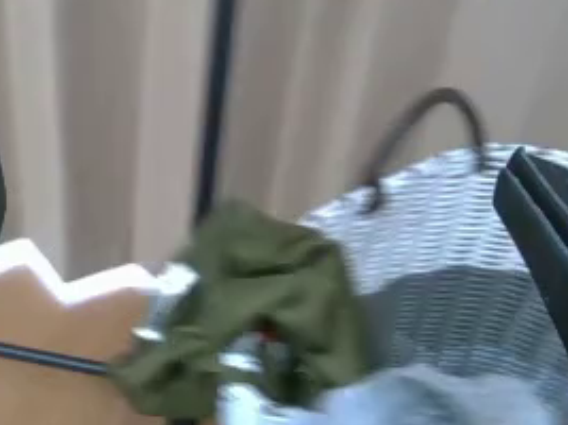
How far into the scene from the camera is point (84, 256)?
3.368ft

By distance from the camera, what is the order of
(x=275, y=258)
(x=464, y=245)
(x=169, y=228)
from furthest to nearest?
(x=169, y=228), (x=464, y=245), (x=275, y=258)

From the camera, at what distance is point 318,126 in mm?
975

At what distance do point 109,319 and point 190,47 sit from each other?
1.290 feet

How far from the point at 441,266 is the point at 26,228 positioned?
0.631m

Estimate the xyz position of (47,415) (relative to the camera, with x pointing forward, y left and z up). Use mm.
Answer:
(836, 293, -253)

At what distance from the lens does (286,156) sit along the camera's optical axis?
0.997 m

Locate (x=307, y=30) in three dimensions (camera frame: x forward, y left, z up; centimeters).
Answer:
(88.0, -2.8, 22.9)

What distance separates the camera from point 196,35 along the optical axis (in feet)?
2.859

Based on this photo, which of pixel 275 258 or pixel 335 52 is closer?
pixel 275 258

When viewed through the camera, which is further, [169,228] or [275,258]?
[169,228]

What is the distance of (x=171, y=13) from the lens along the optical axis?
2.780ft

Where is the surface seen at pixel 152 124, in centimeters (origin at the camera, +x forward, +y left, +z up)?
(94.3, 18.2, 12.2)

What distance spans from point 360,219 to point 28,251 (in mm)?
639

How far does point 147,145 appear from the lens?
96.5cm

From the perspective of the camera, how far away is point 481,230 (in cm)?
71.5

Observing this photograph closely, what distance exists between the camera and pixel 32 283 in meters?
0.988

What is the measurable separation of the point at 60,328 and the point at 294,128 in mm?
427

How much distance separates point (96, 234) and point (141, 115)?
0.669 feet

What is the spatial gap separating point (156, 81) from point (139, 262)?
1.015ft

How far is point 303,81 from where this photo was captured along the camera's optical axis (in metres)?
0.925

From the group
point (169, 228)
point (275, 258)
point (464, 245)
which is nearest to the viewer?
point (275, 258)
